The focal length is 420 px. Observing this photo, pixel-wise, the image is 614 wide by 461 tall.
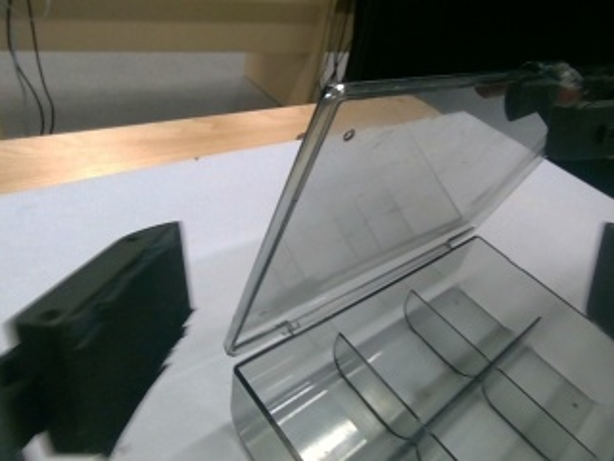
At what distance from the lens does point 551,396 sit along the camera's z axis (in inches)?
9.12

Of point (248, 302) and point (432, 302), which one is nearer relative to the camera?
point (248, 302)

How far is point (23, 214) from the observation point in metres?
0.273

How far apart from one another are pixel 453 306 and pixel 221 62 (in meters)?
2.280

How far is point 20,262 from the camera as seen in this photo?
0.245 metres

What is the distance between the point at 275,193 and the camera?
0.339 metres

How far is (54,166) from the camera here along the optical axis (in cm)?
34.7

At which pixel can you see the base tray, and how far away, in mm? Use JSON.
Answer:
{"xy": [472, 383], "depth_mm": 202}

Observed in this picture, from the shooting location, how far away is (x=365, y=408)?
0.209m

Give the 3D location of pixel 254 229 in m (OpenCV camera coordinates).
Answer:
(-0.037, -0.001, 0.300)

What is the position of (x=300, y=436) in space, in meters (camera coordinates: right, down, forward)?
(-0.003, 0.095, 0.193)

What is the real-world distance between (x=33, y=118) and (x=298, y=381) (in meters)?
1.590

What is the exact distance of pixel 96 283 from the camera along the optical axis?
0.067 metres

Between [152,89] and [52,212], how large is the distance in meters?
1.800

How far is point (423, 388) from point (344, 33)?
173.5cm

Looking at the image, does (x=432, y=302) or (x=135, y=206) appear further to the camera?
(x=135, y=206)

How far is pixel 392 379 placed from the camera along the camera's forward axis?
22.5cm

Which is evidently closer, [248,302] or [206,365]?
[248,302]
